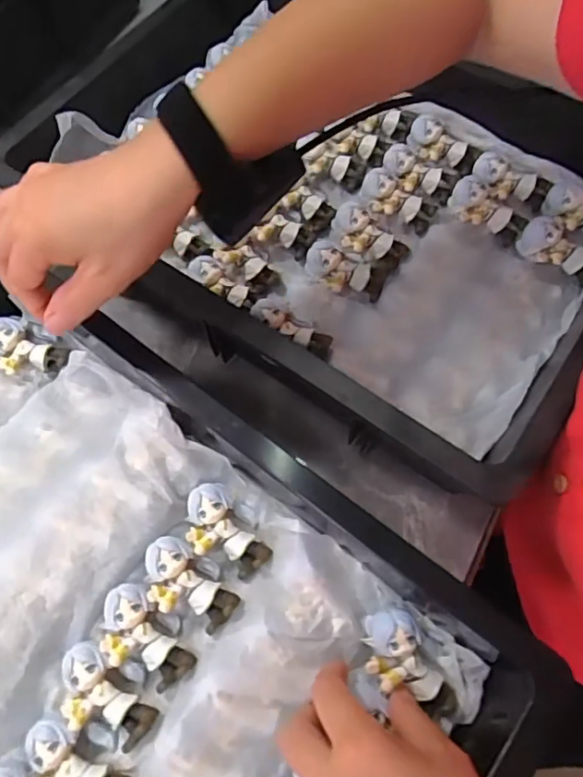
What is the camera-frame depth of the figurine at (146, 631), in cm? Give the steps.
Edge pixels: (108, 593), (176, 683)
True span parallel to the image plane ≈ 6.5 cm
Span in the image = √((176 - 108)² + (683 - 593)²) = 113 px
Focal length ≈ 550 px
Depth = focal length × true span / span in the image = 550 × 6.5 / 113 = 31.6 cm
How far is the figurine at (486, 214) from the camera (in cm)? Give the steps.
Edge pixels: (453, 189), (524, 226)
True span parallel to the image plane ≈ 6.5 cm
Span in the image = √((524 - 453)² + (226 - 189)²) = 80 px
Depth = focal length × true span / span in the image = 550 × 6.5 / 80 = 44.7 cm
